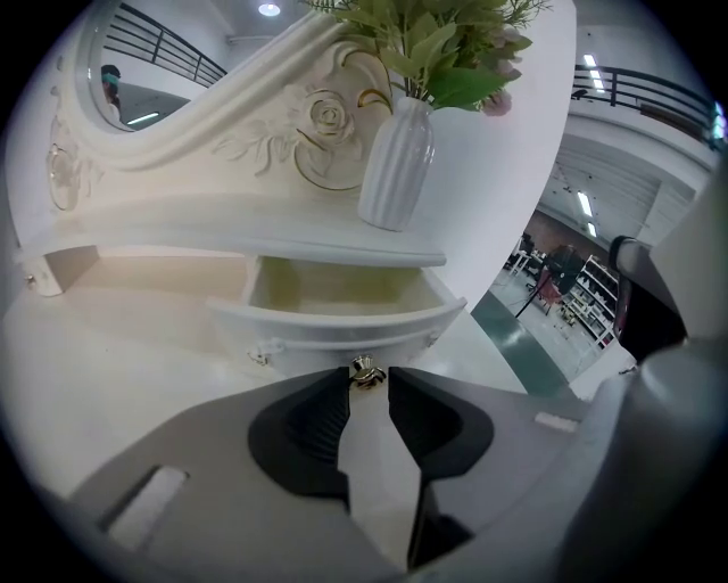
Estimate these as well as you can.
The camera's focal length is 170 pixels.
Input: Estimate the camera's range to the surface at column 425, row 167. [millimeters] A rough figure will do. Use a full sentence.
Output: The camera sees the surface at column 425, row 167 at a depth of 134 mm.
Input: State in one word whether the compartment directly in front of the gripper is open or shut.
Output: Open.
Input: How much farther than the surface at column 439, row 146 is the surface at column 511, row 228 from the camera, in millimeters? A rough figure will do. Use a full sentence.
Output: With the surface at column 439, row 146 set to zero depth, the surface at column 511, row 228 sits at 192 mm.
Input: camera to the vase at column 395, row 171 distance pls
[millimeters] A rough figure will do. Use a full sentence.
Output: The depth of the vase at column 395, row 171 is 133 mm.
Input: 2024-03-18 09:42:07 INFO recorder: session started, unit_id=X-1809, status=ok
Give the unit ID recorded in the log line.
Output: The unit ID is X-1809.
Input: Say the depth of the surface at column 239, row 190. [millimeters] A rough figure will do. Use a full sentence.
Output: The estimated depth of the surface at column 239, row 190 from the camera is 159 mm.
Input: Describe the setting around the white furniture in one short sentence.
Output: It is in a large, bright indoor space with ceiling lights, a railed upper level and shelves in the background.
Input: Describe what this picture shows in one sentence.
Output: A wide-angle view shows a gripper with black fingers at the gold knob of a pulled-out drawer on an ornate white dressing table with a mirror and a vase of flowers.
